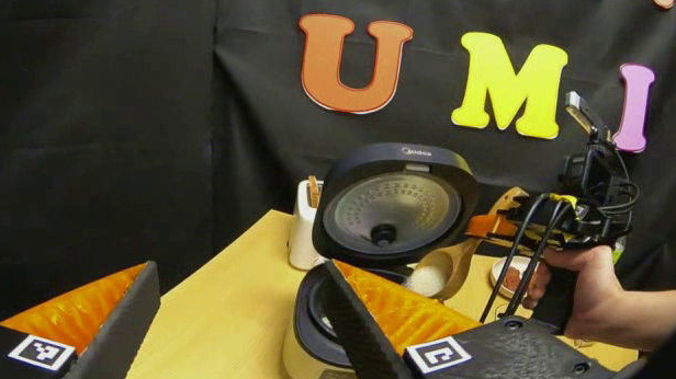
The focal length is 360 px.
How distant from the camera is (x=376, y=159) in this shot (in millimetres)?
408

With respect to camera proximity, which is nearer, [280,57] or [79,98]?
[79,98]

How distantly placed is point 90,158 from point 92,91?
7.26 inches

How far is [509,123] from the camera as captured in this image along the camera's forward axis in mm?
900

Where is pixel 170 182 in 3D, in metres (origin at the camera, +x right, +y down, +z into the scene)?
(-0.474, -0.010, 0.922)

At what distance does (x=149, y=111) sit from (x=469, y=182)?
768mm

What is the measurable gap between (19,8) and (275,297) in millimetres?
844

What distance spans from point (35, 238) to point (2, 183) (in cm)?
17.9

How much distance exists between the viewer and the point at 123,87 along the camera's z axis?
683mm

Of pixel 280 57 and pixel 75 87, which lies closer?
pixel 75 87

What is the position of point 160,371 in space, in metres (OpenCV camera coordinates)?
(-0.234, 0.333, 0.416)

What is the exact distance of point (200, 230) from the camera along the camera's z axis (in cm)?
109.6

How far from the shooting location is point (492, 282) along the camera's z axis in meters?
0.780

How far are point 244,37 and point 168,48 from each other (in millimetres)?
240

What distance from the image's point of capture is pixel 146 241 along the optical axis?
910 millimetres

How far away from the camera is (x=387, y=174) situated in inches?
16.83

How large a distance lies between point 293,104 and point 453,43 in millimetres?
504

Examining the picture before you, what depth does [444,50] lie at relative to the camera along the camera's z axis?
2.856 feet

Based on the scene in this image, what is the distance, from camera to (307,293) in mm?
487

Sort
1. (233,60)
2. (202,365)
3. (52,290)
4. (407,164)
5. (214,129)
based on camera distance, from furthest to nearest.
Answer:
(214,129), (233,60), (52,290), (202,365), (407,164)

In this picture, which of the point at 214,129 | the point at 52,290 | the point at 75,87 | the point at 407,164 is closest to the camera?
the point at 407,164

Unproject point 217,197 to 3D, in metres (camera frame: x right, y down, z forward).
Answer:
(-0.389, 0.039, 1.101)
